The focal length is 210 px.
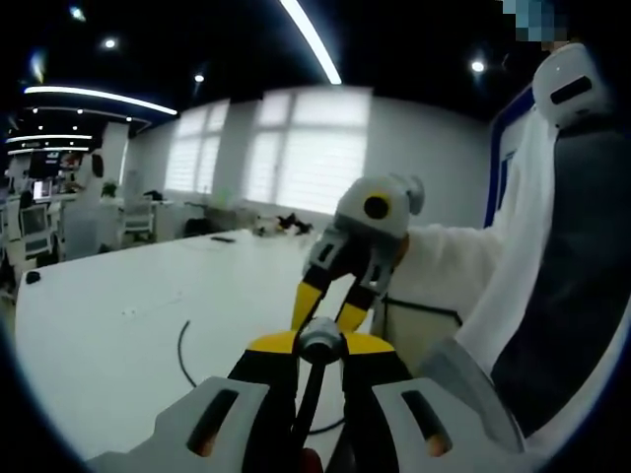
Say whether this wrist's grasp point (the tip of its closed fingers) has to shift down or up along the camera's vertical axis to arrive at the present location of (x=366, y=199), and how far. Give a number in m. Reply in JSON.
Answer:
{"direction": "up", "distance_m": 0.096}

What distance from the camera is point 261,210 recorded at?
9.067ft

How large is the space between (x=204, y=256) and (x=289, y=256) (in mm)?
501

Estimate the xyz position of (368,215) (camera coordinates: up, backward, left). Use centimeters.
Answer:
(2.3, -20.0, -4.9)

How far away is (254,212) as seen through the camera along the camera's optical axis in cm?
257.8

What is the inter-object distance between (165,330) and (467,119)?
3.157m

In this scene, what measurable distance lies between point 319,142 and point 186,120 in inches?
112.82

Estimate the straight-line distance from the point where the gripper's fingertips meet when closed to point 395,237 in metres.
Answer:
0.129

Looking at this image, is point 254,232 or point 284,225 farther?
point 284,225

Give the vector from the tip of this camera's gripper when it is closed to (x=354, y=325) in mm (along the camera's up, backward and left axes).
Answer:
(-10, -37, -25)

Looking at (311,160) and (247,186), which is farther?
(247,186)

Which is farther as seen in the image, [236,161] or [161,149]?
[161,149]

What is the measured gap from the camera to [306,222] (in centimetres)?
261.5

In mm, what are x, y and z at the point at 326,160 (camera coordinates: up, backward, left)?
(962, -2435, -102)

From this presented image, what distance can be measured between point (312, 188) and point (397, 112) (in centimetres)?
145.8

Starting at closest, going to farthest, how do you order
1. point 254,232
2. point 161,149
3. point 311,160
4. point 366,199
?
point 366,199
point 254,232
point 311,160
point 161,149

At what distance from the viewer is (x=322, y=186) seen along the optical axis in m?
2.498

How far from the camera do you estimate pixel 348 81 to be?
2.156m

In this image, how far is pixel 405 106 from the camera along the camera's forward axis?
2018 millimetres

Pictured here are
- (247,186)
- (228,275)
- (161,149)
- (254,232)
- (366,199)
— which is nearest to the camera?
(366,199)

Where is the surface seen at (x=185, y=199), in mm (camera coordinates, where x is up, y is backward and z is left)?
(703, -3173, 2393)

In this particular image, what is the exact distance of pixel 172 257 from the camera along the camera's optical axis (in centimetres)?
83.6

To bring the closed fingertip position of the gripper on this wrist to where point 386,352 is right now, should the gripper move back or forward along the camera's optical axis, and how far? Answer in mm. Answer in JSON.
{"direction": "back", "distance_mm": 39}

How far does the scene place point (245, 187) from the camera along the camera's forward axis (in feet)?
9.181

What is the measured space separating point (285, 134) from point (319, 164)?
0.664 metres

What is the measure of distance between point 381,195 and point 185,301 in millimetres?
647

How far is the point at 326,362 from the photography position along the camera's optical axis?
0.094 m
